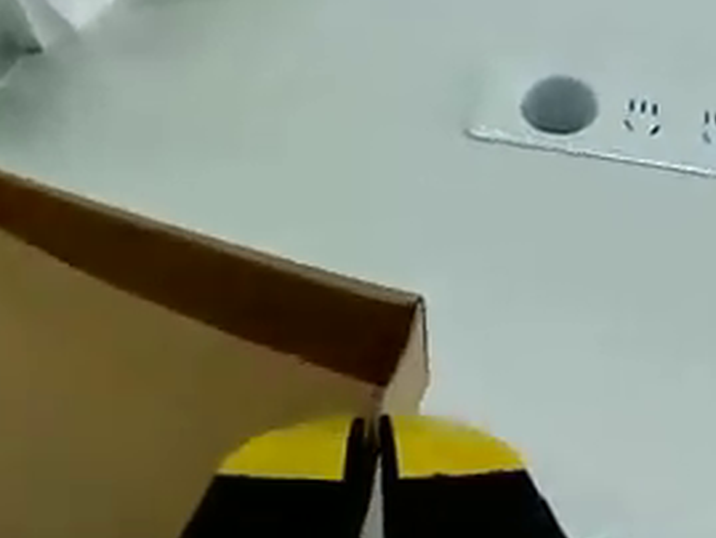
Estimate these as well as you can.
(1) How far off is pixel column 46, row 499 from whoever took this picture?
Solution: 155 mm
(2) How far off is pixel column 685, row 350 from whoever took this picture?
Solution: 194 mm
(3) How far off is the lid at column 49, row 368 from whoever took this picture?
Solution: 193 mm
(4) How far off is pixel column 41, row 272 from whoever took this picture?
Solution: 228 mm
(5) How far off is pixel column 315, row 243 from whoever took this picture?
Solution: 265 mm
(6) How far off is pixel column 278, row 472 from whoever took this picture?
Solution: 93 mm
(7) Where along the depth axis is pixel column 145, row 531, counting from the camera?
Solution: 146 mm
